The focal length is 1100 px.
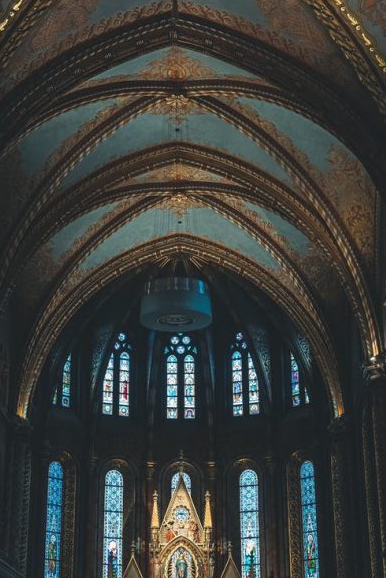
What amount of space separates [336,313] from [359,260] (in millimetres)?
5378

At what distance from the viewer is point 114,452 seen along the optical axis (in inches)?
1380

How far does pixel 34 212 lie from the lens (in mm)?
24532

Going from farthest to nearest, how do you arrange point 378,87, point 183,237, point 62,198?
point 183,237, point 62,198, point 378,87

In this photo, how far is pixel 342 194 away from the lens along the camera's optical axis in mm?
24507

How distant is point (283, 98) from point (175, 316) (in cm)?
819

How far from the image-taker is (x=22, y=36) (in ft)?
62.8

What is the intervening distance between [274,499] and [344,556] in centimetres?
515

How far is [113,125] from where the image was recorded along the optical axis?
23899 millimetres

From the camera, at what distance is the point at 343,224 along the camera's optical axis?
2470 centimetres

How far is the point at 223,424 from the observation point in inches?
1404

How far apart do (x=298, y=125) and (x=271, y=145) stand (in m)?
0.85

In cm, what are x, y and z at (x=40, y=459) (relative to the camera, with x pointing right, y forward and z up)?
(-451, 3281, -503)

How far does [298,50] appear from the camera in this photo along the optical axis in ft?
67.2

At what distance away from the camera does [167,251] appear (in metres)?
31.9

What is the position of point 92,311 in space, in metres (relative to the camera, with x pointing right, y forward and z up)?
(-3.12, 34.14, -0.69)

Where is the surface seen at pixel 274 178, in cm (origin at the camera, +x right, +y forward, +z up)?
(192, 2573, 260)

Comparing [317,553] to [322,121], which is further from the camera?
[317,553]

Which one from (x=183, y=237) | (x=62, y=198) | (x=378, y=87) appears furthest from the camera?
(x=183, y=237)

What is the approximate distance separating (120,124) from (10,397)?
926 centimetres

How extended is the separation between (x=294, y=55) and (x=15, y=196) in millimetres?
7574

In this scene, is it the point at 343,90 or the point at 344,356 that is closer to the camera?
the point at 343,90
